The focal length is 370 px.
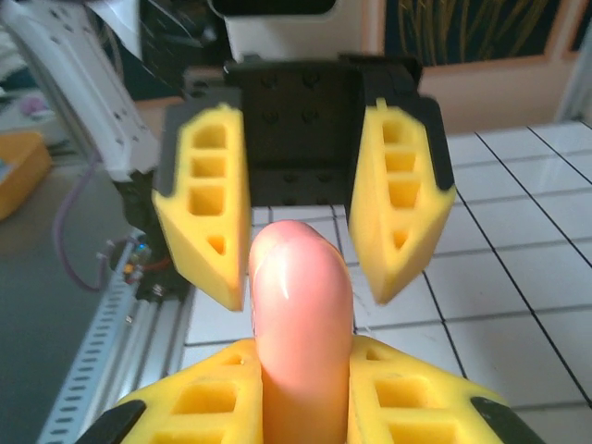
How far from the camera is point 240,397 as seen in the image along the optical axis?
0.065m

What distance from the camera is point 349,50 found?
0.147 metres

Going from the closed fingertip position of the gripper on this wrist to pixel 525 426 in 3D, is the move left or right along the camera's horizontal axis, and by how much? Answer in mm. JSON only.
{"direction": "right", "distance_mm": 33}

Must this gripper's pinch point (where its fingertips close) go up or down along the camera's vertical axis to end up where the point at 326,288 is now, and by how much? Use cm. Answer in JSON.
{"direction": "up", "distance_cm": 2.2}

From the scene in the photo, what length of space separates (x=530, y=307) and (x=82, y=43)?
561mm

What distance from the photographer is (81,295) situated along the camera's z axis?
1.645 ft

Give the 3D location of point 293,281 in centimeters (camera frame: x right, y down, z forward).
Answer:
(0.0, 1.1, 7.4)

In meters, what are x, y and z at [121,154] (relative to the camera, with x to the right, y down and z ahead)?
(-0.195, -0.080, 0.406)

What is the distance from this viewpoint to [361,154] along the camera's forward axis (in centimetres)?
12.6

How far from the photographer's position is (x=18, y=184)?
0.678m

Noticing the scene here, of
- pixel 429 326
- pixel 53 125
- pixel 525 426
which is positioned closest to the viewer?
pixel 525 426

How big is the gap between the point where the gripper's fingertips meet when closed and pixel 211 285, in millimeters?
34

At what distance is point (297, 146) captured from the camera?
15.5 cm

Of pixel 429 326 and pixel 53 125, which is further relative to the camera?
pixel 53 125

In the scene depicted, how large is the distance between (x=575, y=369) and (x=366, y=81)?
15.26 inches

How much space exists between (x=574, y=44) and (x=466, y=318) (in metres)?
0.612

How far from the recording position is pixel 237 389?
0.067m

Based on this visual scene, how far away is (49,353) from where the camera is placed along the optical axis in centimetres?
43.6

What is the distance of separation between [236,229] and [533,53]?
81.4 cm

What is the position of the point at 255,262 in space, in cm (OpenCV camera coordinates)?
(-1.0, 0.9, 8.7)

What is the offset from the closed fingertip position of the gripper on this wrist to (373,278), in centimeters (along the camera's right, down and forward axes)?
(2.2, -1.8, 1.9)

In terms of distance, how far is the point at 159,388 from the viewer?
68mm

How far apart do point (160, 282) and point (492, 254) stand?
1.441 ft

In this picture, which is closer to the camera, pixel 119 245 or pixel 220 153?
pixel 220 153

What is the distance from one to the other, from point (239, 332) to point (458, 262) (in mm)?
292

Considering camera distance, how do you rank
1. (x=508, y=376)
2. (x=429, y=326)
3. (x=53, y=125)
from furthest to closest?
(x=53, y=125), (x=429, y=326), (x=508, y=376)

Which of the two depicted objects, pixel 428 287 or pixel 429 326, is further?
pixel 428 287
